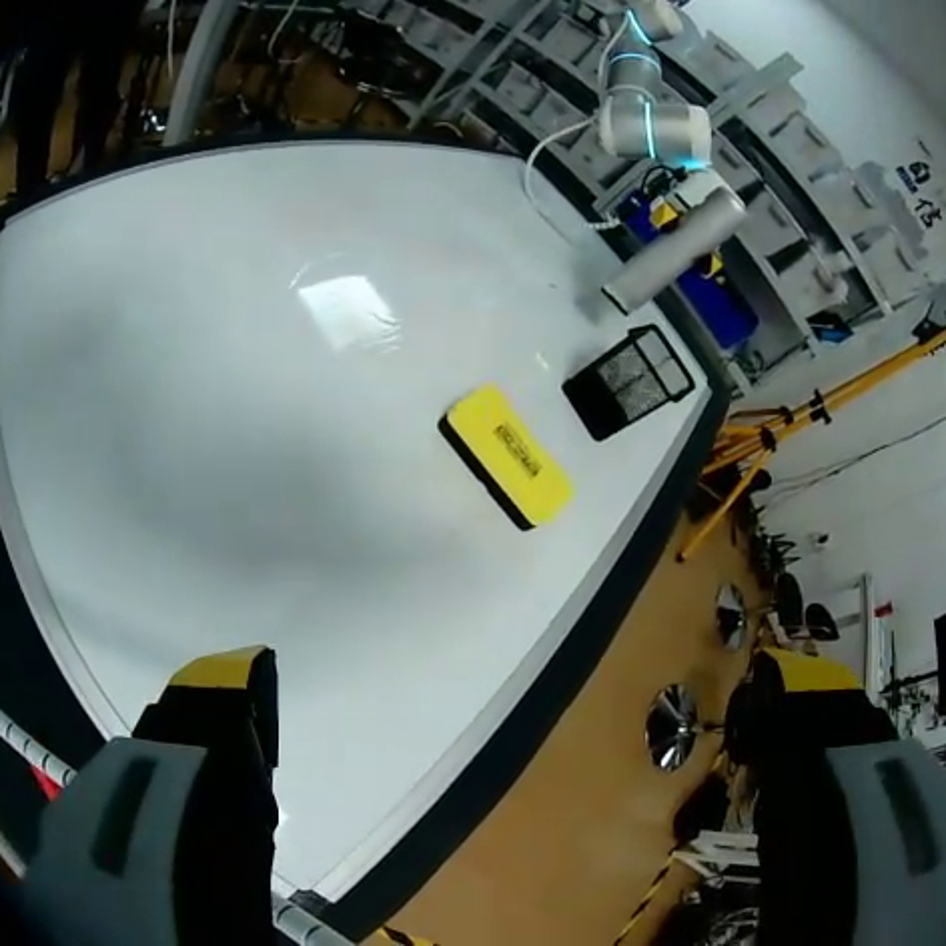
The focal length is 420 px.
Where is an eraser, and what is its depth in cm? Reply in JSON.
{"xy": [506, 455], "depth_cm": 31.0}
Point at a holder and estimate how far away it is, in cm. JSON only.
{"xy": [630, 377], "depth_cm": 38.1}
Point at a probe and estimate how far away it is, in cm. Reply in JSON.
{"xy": [670, 247], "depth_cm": 37.3}
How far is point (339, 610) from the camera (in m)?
0.219
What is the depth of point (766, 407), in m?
2.119
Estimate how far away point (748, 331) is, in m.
1.683
